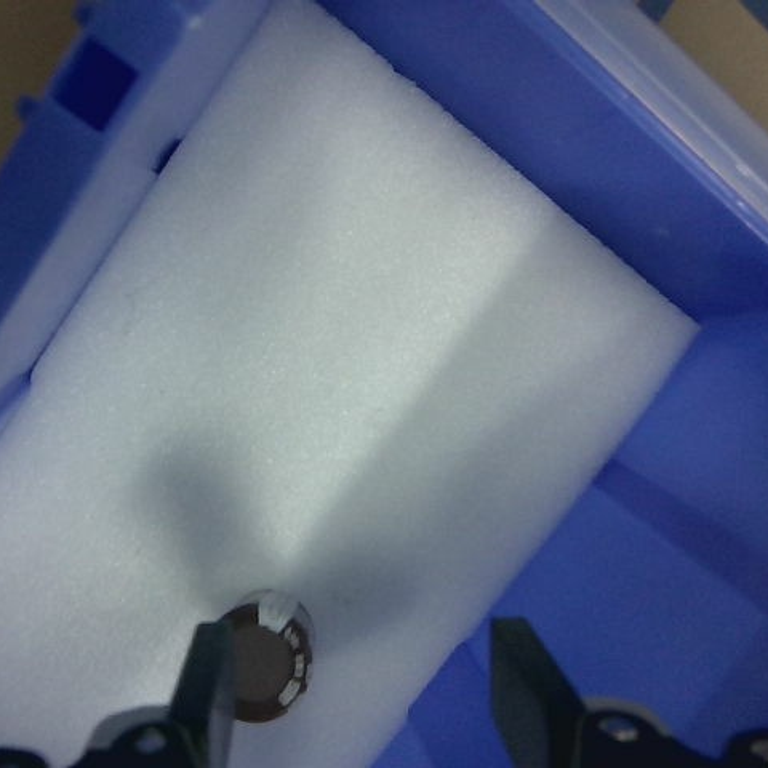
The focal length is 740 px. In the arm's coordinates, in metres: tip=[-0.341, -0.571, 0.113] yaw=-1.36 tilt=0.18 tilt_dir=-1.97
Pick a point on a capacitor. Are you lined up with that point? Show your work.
Capacitor: at (269, 656)
Going straight down, the gripper lands at: (300, 506)
Gap right in the picture: about -0.022 m
Gap up in the picture: about 0.014 m (measured in the arm's xy plane; from this camera angle, the point appears below the landing spot)
Picture right, in the arm's axes = (cos(yaw), sin(yaw)) = (cos(-1.36), sin(-1.36)) = (0.209, -0.978)
Picture up, in the arm's axes = (-sin(yaw), cos(yaw)) = (0.978, 0.209)
Move = gap right * picture right + gap up * picture up = -0.022 * (0.209, -0.978) + 0.014 * (0.978, 0.209) = (0.009, 0.024) m
Goal = tip + move = (-0.341, -0.571) + (0.009, 0.024) = (-0.332, -0.547) m
Length of the move = sqrt(0.009^2 + 0.024^2) = 0.026 m
Lined up (within 0.02 m)? 0.026 >= 0.02, so no
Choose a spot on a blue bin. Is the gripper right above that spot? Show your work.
Blue bin: at (685, 192)
Going straight down, the gripper lands at: (300, 506)
Gap right in the picture: about 0.098 m
Gap up in the picture: about 0.101 m
Picture right, in the arm's axes = (cos(yaw), sin(yaw)) = (cos(-1.36), sin(-1.36)) = (0.209, -0.978)
Picture up, in the arm's axes = (-sin(yaw), cos(yaw)) = (0.978, 0.209)
Move = gap right * picture right + gap up * picture up = 0.098 * (0.209, -0.978) + 0.101 * (0.978, 0.209) = (0.119, -0.075) m
Goal = tip + move = (-0.341, -0.571) + (0.119, -0.075) = (-0.222, -0.646) m
Length of the move = sqrt(0.119^2 + (-0.075)^2) = 0.141 m
Lined up (within 0.02 m)? 0.141 >= 0.02, so no
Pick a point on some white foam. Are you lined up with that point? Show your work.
White foam: at (317, 400)
Going straight down, the gripper lands at: (300, 506)
Gap right in the picture: about 0.006 m
Gap up in the picture: about 0.037 m
Picture right, in the arm's axes = (cos(yaw), sin(yaw)) = (cos(-1.36), sin(-1.36)) = (0.209, -0.978)
Picture up, in the arm's axes = (-sin(yaw), cos(yaw)) = (0.978, 0.209)
Move = gap right * picture right + gap up * picture up = 0.006 * (0.209, -0.978) + 0.037 * (0.978, 0.209) = (0.037, 0.002) m
Goal = tip + move = (-0.341, -0.571) + (0.037, 0.002) = (-0.304, -0.569) m
Length of the move = sqrt(0.037^2 + 0.002^2) = 0.037 m
Lined up (within 0.02 m)? 0.037 >= 0.02, so no
